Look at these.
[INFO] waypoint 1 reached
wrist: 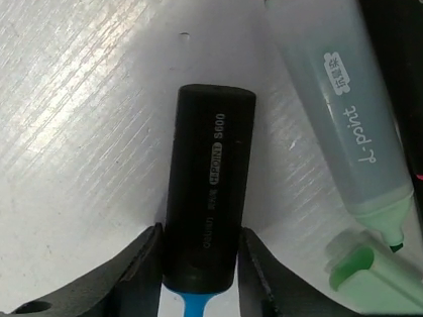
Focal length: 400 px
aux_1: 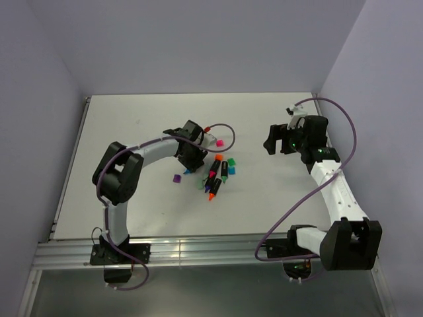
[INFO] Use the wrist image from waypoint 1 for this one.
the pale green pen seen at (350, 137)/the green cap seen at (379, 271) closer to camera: The pale green pen.
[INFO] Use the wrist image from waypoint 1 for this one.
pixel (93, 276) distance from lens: 9.3 cm.
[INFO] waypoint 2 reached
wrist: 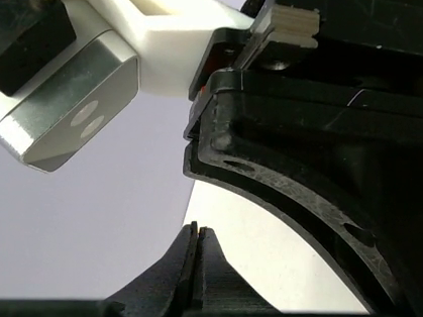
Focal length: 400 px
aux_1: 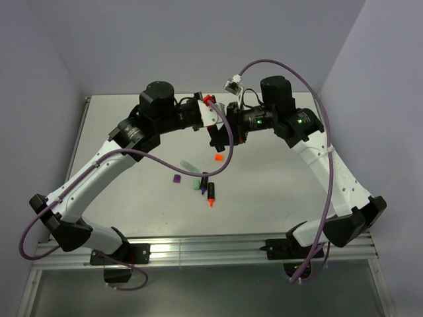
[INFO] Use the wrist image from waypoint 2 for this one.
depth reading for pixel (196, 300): 7.9 cm.
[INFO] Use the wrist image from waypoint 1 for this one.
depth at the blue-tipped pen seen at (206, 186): 12.6 cm.
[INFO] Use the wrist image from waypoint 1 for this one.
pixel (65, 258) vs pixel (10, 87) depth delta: 2.8 cm.
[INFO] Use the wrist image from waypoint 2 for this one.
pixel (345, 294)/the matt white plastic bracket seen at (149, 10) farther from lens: Pixel (345, 294).
